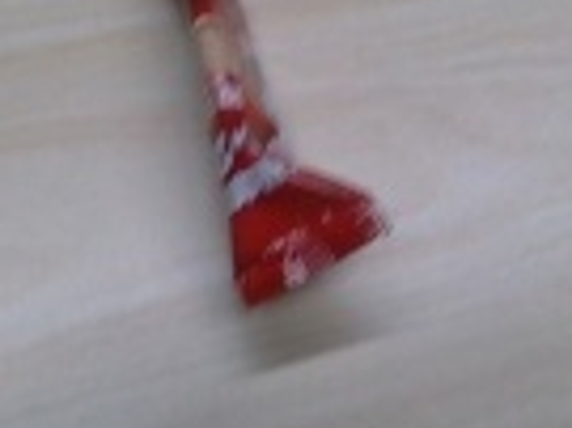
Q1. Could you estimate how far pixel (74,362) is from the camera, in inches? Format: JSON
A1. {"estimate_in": 6}

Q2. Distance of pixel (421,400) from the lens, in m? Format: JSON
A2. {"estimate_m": 0.16}

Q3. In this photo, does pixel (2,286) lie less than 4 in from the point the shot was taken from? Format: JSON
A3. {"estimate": false}

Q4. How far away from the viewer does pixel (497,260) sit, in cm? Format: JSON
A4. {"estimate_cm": 17}

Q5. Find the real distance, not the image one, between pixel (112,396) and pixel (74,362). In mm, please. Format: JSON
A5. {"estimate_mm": 10}

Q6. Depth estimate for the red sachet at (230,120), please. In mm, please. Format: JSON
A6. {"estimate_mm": 161}

